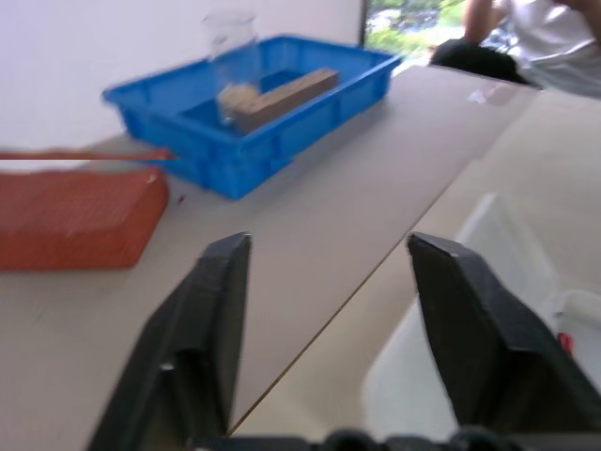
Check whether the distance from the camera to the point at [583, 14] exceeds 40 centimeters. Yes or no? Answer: yes
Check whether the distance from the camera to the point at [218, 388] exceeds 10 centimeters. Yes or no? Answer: no
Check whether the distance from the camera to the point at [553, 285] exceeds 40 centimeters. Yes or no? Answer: no
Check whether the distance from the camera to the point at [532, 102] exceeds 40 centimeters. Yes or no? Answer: yes
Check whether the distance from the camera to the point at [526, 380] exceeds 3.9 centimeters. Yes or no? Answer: yes
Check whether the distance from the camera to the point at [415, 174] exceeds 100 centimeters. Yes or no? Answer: no
